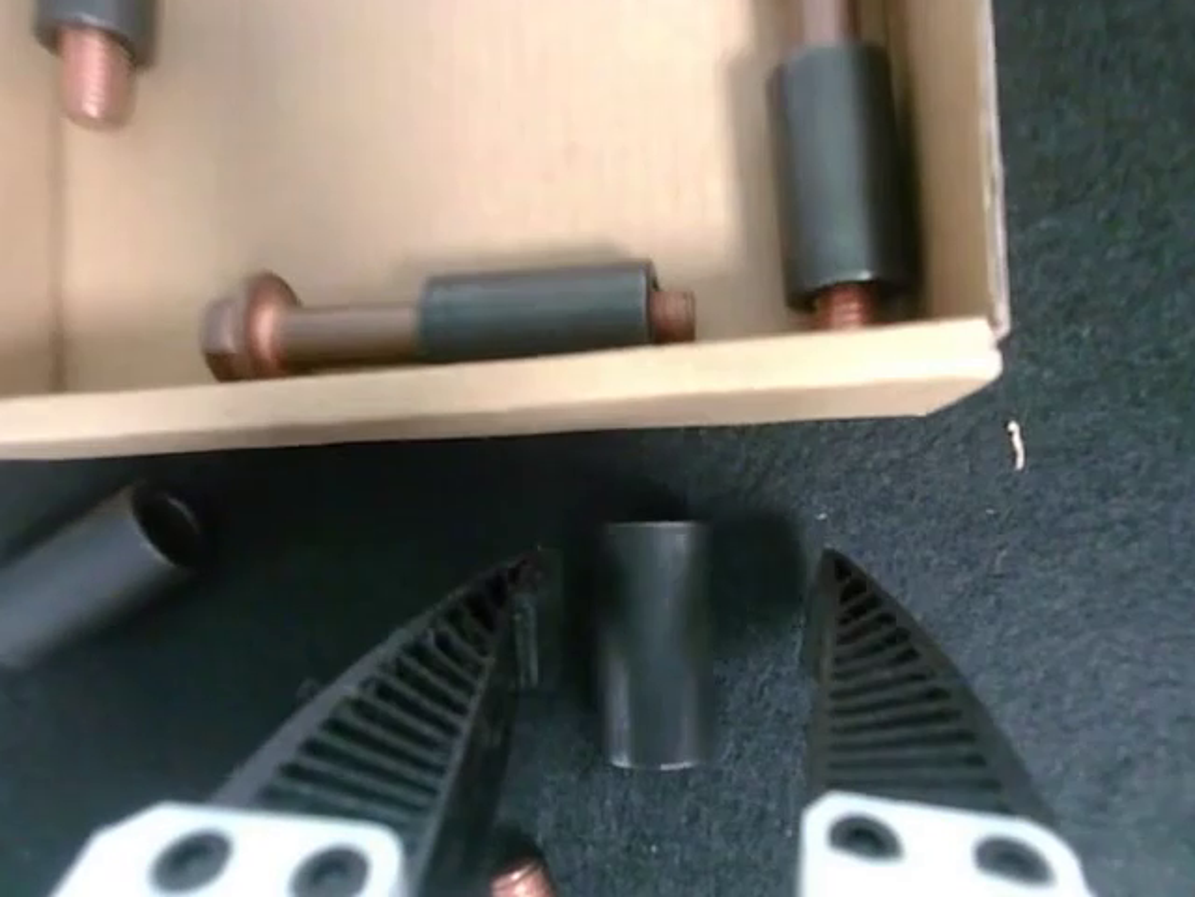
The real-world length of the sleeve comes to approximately 4 centimeters.
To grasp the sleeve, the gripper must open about 2 centimeters.
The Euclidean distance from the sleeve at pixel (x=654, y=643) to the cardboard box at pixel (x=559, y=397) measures 5 centimeters.
